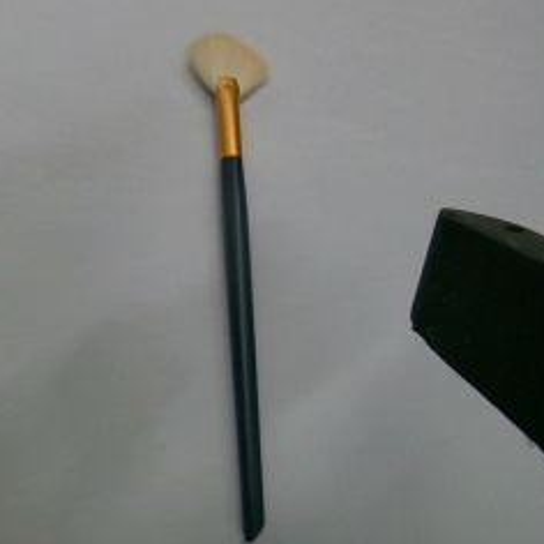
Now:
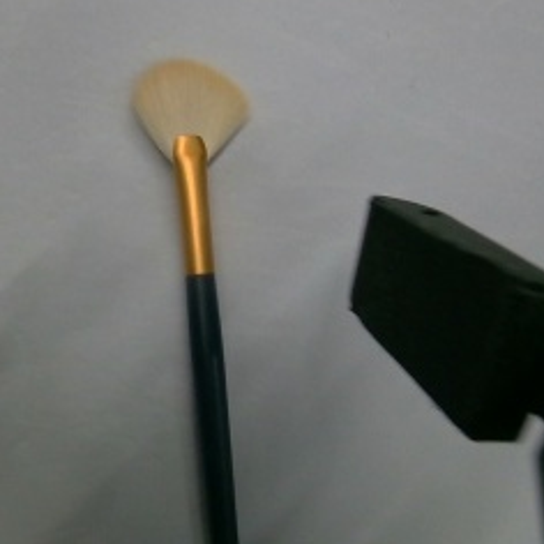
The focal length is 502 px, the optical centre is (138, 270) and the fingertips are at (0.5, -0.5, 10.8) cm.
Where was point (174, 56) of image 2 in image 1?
[219, 31]
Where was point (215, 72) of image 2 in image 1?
[247, 48]
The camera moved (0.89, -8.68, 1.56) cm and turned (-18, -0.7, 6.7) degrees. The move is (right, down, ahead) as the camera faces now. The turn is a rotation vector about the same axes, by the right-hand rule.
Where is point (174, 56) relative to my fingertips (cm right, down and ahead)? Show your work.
Same point in image 1: (219, 31)
Lens distortion: small
With the camera's turn undone = (219, 31) rotated by (18, 0.7, -6.7) degrees = (200, -218)
Parallax in y = -218 - 56 = -274 px
Pixels from centre = -218 - 270 = -488 px
Depth = (focal length · move down - pixels from centre · move ahead) / parallax = (502 · (-8.68) - (-488) · 1.56) / (-274) = (-4357.36 - (-761.28)) / (-274) = -3596.08 / (-274) = 13.1 cm
Right of the camera = (x - centre x) · depth / focal length = (174 - 138) · 13.1 / 502 = 0.9 cm
Down from the camera = (y - centre y) · depth / focal length = (56 - 270) · 13.1 / 502 = -5.6 cm
From the fingertips = (right, down, depth) - fingertips = (0.9, -5.6, 13.1) - (0.5, -0.5, 10.8) = (0.4, -5.1, 2.3) cm
Between the fingers? no
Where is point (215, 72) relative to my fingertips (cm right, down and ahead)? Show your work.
Same point in image 1: (247, 48)
Lens distortion: small
With the camera's turn undone = (247, 48) rotated by (18, 0.7, -6.7) degrees = (236, -196)
Parallax in y = -196 - 72 = -268 px
Pixels from centre = -196 - 270 = -466 px
Depth = (focal length · move down - pixels from centre · move ahead) / parallax = (502 · (-8.68) - (-466) · 1.56) / (-268) = (-4357.36 - (-726.96)) / (-268) = -3630.4 / (-268) = 13.5 cm
Right of the camera = (x - centre x) · depth / focal length = (215 - 138) · 13.5 / 502 = 2.1 cm
Down from the camera = (y - centre y) · depth / focal length = (72 - 270) · 13.5 / 502 = -5.3 cm
From the fingertips = (right, down, depth) - fingertips = (2.1, -5.3, 13.5) - (0.5, -0.5, 10.8) = (1.6, -4.8, 2.7) cm
Between the fingers? no
